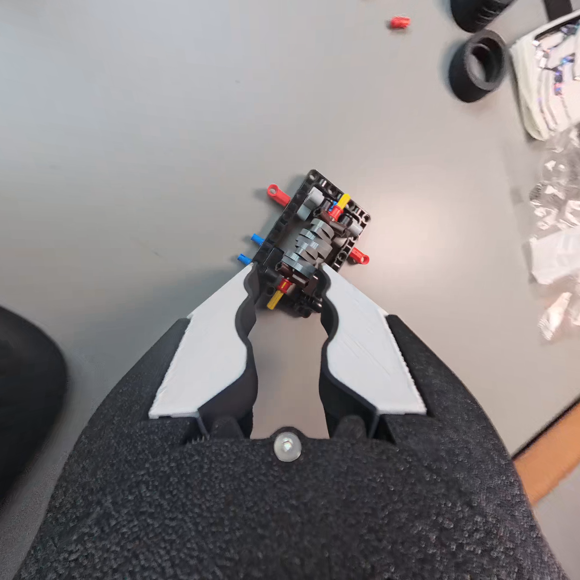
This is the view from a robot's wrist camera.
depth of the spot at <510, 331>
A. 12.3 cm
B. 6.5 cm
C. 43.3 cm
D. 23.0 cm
D
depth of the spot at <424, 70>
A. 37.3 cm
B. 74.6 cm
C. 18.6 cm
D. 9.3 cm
C
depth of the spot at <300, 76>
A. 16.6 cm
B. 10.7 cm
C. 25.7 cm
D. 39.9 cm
A
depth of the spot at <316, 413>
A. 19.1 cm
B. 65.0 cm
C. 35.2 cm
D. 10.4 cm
A
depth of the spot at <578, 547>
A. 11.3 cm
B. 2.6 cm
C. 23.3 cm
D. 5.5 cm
C
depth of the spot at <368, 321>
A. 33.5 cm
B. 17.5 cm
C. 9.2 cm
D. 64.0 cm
C
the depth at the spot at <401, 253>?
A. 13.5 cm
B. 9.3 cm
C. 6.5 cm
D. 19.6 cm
D
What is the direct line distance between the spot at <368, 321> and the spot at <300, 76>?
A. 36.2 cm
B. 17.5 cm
B
